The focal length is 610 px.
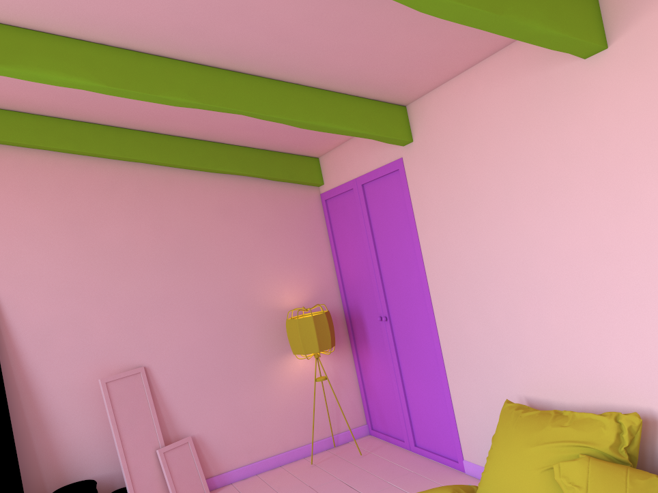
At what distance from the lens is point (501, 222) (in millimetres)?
3919

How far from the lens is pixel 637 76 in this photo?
2879 mm

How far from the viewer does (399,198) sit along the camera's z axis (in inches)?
197

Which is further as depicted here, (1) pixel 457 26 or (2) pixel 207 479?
(2) pixel 207 479

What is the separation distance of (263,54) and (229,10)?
0.56 meters

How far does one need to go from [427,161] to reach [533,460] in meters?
2.24

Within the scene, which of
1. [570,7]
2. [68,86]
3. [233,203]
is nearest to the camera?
[570,7]

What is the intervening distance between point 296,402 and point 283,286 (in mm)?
1166

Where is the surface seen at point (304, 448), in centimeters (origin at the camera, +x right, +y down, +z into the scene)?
(-24, 201, 600)

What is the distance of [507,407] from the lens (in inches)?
151

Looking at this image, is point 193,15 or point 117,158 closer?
point 193,15

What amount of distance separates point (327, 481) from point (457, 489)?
1.82m

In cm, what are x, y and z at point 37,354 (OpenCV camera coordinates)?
(-248, 92, 515)

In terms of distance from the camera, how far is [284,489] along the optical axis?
526 cm

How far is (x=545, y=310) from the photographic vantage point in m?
3.69

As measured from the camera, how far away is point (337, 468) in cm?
551

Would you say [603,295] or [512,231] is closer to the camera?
[603,295]

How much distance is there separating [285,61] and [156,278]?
2.59 meters

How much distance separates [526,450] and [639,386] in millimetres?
683

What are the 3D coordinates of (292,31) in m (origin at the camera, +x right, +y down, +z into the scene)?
(-0.21, -1.25, 3.53)

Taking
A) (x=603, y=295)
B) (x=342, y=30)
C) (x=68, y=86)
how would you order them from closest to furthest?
(x=603, y=295) → (x=342, y=30) → (x=68, y=86)

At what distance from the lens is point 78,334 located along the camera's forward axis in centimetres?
529

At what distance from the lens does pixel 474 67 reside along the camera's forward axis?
389 centimetres
